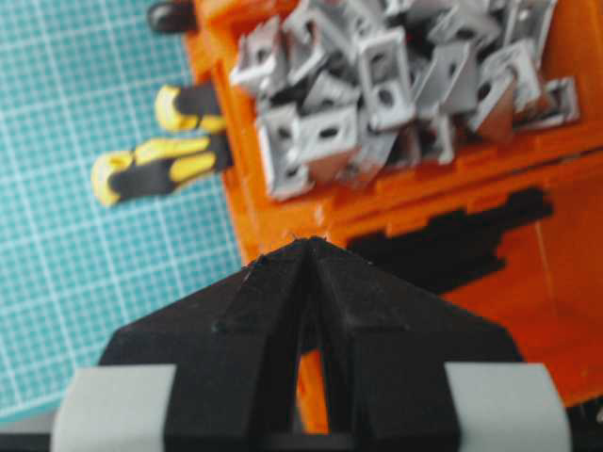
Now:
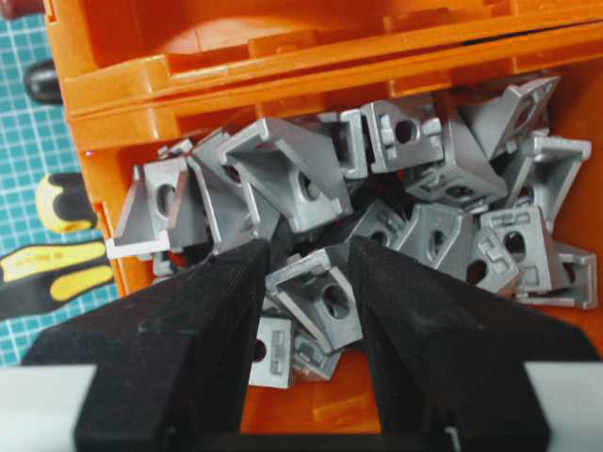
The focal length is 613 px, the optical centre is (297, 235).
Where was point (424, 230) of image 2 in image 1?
[443, 65]
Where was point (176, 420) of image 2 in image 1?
on the gripper
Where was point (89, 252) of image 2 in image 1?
[196, 144]
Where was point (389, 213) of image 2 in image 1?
[418, 58]
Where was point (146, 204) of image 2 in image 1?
[248, 63]
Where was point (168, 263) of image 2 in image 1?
[265, 103]
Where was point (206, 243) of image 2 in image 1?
[291, 87]
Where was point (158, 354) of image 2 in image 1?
on the gripper
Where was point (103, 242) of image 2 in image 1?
[205, 138]
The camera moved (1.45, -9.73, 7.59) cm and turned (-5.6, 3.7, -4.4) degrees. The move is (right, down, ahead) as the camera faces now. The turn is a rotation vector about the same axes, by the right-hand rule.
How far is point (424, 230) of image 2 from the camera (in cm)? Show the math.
Match in image 1: (443, 65)
Lens distortion: small
Without the rotation = (443, 65) rotated by (5.6, -3.7, 4.4) degrees = (421, 12)
Parallax in y = 12 - 230 = -218 px
Pixels from centre = 12 - 235 = -223 px
Depth = (focal length * move down - pixels from centre * move ahead) / parallax = (613 * (-9.73) - (-223) * 7.59) / (-218) = (-5964.49 - (-1692.57)) / (-218) = -4271.92 / (-218) = 19.6 cm
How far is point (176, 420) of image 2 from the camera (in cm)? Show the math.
Match in image 1: it moves with the camera, so can't triangulate
Depth ≈ 8.2 cm
